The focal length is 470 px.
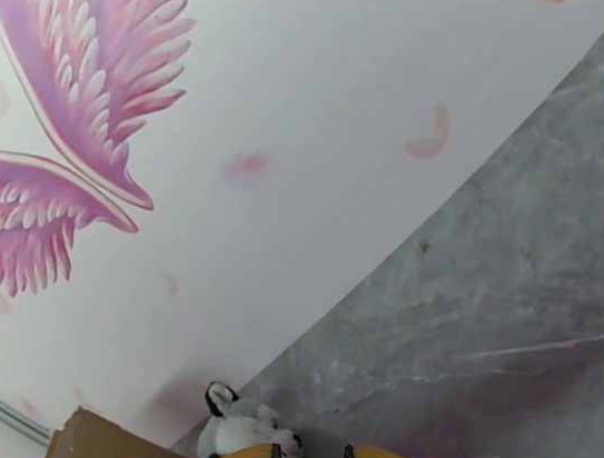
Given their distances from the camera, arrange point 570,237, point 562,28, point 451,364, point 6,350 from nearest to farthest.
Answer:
point 570,237 < point 451,364 < point 562,28 < point 6,350

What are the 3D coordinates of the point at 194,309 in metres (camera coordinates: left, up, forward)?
(0.147, -0.109, 0.623)

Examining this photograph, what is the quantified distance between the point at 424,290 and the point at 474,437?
189mm

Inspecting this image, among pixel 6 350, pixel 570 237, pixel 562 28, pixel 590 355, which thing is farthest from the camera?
pixel 6 350

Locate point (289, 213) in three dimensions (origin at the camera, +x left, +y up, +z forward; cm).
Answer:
(1.4, 1.7, 54.9)

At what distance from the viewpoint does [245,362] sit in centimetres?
67.1

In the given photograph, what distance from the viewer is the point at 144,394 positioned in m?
0.719

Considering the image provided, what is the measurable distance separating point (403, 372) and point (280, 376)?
239 millimetres

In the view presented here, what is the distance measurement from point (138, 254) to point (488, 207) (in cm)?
42.5

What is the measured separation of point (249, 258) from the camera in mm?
580

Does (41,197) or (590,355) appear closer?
(590,355)

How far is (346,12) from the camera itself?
17.14 inches

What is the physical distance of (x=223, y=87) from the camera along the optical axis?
47.5 cm

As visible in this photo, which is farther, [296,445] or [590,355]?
[296,445]

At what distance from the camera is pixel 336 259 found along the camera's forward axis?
0.578 m

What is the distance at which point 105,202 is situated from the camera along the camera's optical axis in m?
0.544

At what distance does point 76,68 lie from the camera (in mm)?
460

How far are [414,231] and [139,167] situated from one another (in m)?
0.335

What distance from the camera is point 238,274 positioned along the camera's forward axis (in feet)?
1.942

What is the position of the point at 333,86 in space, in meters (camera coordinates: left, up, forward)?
(-0.032, 0.149, 0.475)

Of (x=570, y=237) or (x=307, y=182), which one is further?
(x=307, y=182)

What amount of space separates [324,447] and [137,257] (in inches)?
13.01

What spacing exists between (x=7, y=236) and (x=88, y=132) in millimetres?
223
